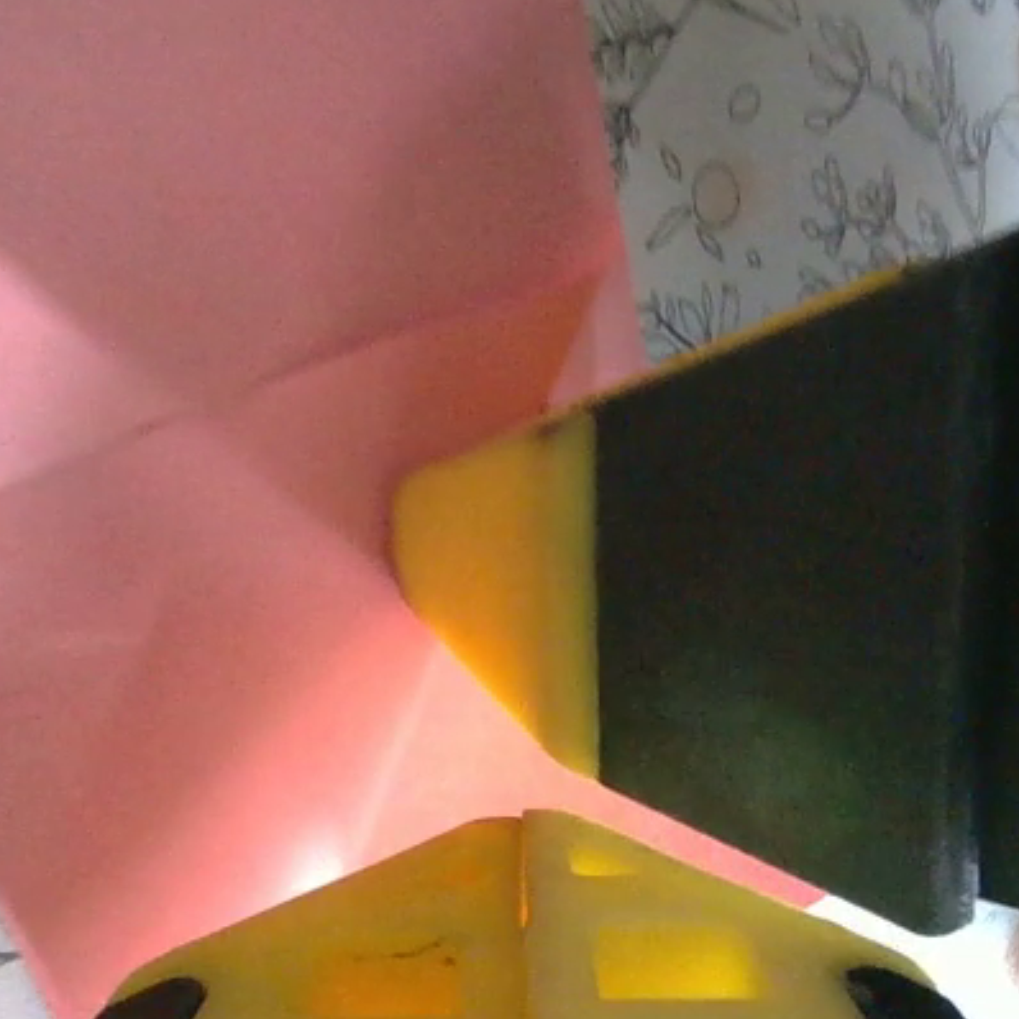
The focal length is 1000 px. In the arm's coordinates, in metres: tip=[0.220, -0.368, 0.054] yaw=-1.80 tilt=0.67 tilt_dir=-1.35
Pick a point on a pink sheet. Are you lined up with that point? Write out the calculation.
Pink sheet: pixel (124, 221)
Going straight down, the gripper lands at: (348, 735)
Gap right in the picture ≈ -0.023 m
Gap up in the picture ≈ 0.061 m
Picture right, in the arm's axes = (cos(yaw), sin(yaw)) = (cos(-1.80), sin(-1.80)) = (-0.227, -0.974)
Picture up, in the arm's axes = (-sin(yaw), cos(yaw)) = (0.974, -0.227)
Move = gap right × picture right + gap up × picture up = -0.023 × (-0.227, -0.974) + 0.061 × (0.974, -0.227) = (0.065, 0.009) m
Target = tip + move = (0.220, -0.368) + (0.065, 0.009) = (0.285, -0.359) m
Distance to move = √(0.065² + 0.009²) = 0.066 m
Lined up (within 0.02 m)? 0.066 ≥ 0.02, so no
